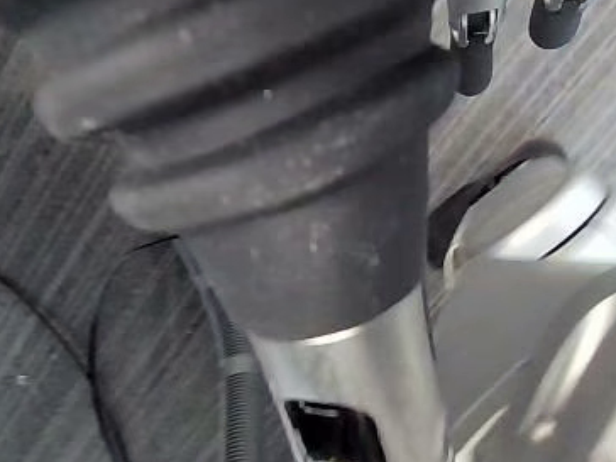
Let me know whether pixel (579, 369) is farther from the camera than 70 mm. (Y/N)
Y.

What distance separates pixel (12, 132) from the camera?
Approximately 677 mm.

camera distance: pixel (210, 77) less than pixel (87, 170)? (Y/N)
Y.

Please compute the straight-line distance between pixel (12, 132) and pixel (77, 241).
Approximately 165 mm.

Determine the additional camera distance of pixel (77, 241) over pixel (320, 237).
Approximately 623 mm.

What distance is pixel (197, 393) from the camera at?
Approximately 669 mm.

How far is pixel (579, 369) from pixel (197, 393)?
Approximately 587 mm.

